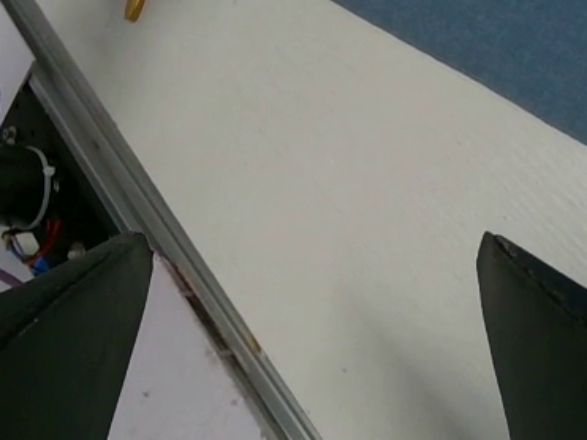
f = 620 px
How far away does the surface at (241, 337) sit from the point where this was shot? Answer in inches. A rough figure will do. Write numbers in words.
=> fifteen inches
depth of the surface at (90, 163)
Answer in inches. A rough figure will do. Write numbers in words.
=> nineteen inches
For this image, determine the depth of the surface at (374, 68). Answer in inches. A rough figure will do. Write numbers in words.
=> thirteen inches
